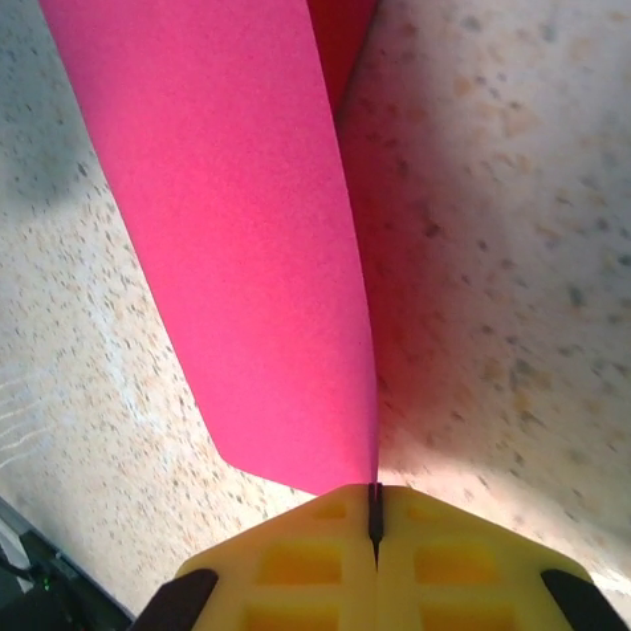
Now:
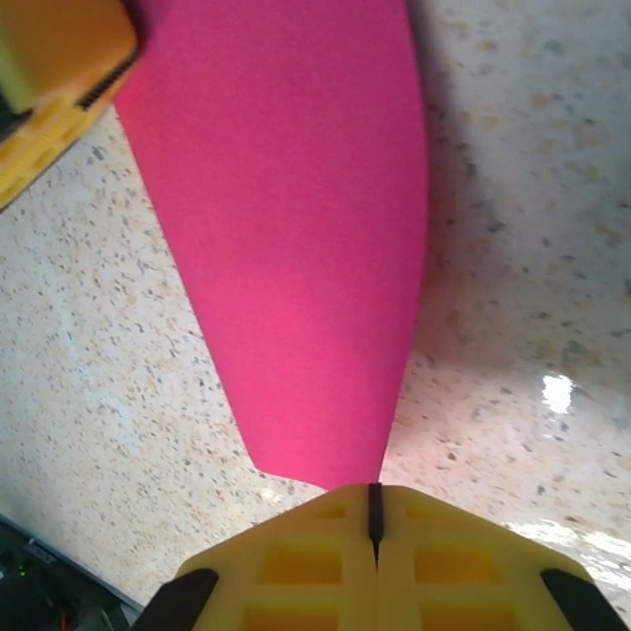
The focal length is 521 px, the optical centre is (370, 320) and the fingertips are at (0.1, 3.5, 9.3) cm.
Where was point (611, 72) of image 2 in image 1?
[533, 46]
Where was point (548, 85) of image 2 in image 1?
[470, 67]
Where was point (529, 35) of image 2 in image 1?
[447, 13]
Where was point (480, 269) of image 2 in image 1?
[421, 280]
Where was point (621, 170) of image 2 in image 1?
[553, 159]
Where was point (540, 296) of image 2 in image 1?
[482, 308]
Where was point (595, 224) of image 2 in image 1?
[532, 223]
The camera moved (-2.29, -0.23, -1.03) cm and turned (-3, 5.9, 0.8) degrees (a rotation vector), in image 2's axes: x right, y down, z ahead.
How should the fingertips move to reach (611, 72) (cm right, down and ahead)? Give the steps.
Match in image 1: (533, 46)
Lens distortion: small
Corrected for the turn = (533, 46) rotated by (3, -5.9, -0.8) degrees = (476, 16)
Disparity in x = 476 - 611 = -135 px
Pixels from centre = 476 - 370 = 106 px
Depth = (focal length * move right - pixels from centre * move ahead) / disparity = (521 * (-2.29) - 106 * (-1.03)) / (-135) = (-1193.09 - (-109.18)) / (-135) = -1083.91 / (-135) = 8.0 cm
Right of the camera = (x - centre x) * depth / focal length = (611 - 370) * 8.0 / 521 = 3.7 cm
Down from the camera = (y - centre y) * depth / focal length = (72 - 320) * 8.0 / 521 = -3.8 cm
Offset = (right, down, depth) - fingertips = (3.7, -3.8, 8.0) - (0.1, 3.5, 9.3) = (3.6, -7.3, -1.3) cm
Between the fingers? no
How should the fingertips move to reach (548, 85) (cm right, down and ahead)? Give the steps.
Match in image 1: (470, 67)
Lens distortion: small
Corrected for the turn = (470, 67) rotated by (3, -5.9, -0.8) degrees = (413, 35)
Disparity in x = 413 - 548 = -135 px
Pixels from centre = 413 - 370 = 43 px
Depth = (focal length * move right - pixels from centre * move ahead) / disparity = (521 * (-2.29) - 43 * (-1.03)) / (-135) = (-1193.09 - (-44.29)) / (-135) = -1148.8 / (-135) = 8.5 cm
Right of the camera = (x - centre x) * depth / focal length = (548 - 370) * 8.5 / 521 = 2.9 cm
Down from the camera = (y - centre y) * depth / focal length = (85 - 320) * 8.5 / 521 = -3.8 cm
Offset = (right, down, depth) - fingertips = (2.9, -3.8, 8.5) - (0.1, 3.5, 9.3) = (2.8, -7.3, -0.8) cm
Between the fingers? no
